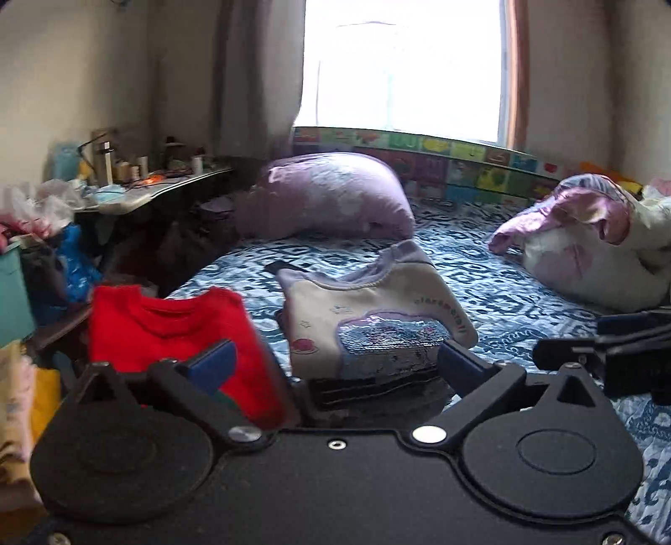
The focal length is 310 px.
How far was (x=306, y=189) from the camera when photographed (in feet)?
3.772

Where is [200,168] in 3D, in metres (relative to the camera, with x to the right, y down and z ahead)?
(-0.679, -0.521, 1.410)

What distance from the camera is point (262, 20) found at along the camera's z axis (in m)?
1.211

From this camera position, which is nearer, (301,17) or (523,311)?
(523,311)

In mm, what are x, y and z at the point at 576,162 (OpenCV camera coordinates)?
(1439, -652, 1372)

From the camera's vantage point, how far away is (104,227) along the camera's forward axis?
0.997m

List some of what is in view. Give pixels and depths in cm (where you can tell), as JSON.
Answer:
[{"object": "colourful panelled board", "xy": [462, 164], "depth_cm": 150.6}, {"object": "bright window", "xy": [403, 67]}, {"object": "bed", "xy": [504, 302], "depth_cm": 79.1}, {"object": "cluttered worktop", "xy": [160, 189], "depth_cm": 107.4}]

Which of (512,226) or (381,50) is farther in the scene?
(381,50)

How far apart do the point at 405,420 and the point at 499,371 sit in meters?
0.331

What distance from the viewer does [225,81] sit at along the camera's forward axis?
1.374 m

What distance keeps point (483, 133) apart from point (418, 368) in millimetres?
1631

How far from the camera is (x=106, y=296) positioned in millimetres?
281

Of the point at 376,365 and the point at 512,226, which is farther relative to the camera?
the point at 512,226

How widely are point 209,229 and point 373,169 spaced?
82.5 cm

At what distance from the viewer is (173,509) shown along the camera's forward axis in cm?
3.6

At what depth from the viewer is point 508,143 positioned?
1.453m

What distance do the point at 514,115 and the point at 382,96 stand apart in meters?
0.746

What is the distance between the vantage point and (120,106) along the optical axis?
127.0cm
